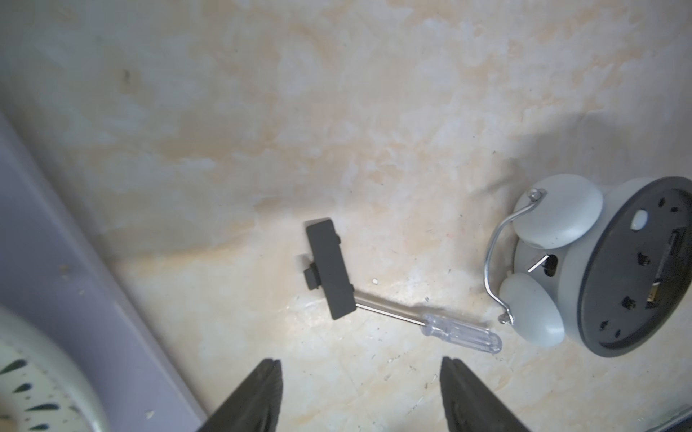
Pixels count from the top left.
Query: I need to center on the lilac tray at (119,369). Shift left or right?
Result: left
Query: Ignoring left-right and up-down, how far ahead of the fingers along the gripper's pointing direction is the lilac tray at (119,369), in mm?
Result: about 19 mm
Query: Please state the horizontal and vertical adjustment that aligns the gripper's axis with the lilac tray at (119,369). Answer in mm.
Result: 122 mm left, 32 mm down
